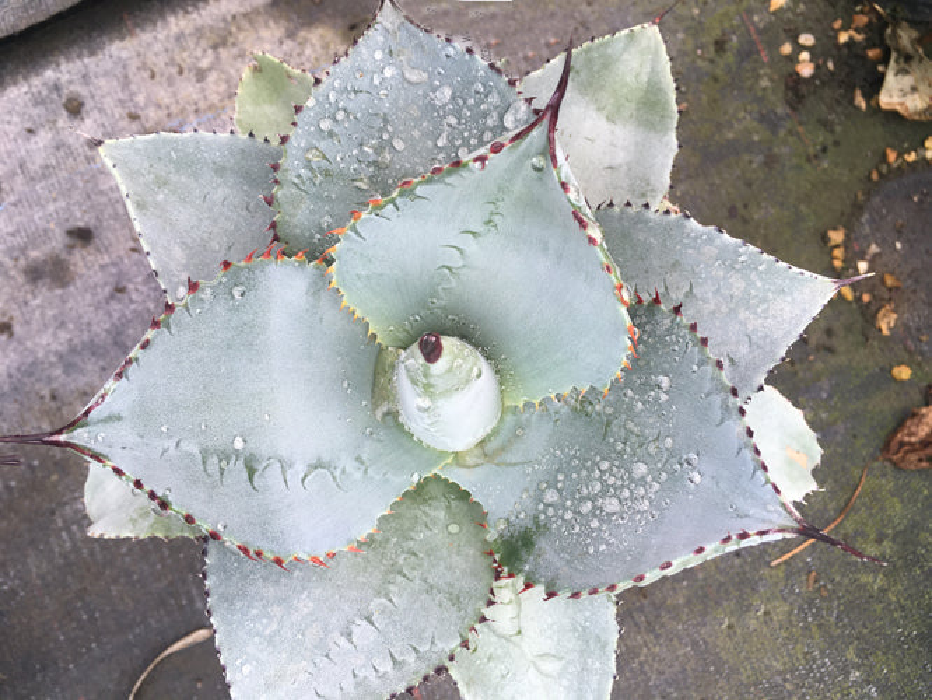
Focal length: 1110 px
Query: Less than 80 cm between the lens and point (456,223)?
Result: Yes.
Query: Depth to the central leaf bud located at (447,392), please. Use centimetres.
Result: 30.9 cm.
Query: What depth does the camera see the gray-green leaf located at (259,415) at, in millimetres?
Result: 323 mm.
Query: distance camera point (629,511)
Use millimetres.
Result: 324 mm.
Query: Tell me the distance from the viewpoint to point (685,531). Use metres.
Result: 0.311 m.
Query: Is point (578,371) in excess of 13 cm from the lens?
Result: Yes.
